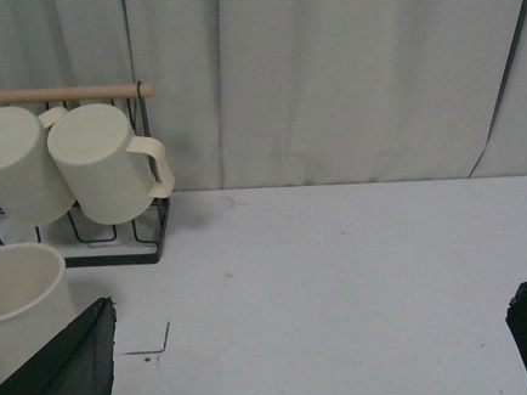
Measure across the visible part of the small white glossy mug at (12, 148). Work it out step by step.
Real size ~ 10.9 cm
Edges: (8, 108), (20, 221)
Size in the image = sqrt((20 - 8)**2 + (221 - 108)**2) = 114 px
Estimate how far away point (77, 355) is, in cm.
8.1
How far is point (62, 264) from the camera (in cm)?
38.1
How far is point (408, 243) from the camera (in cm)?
54.4
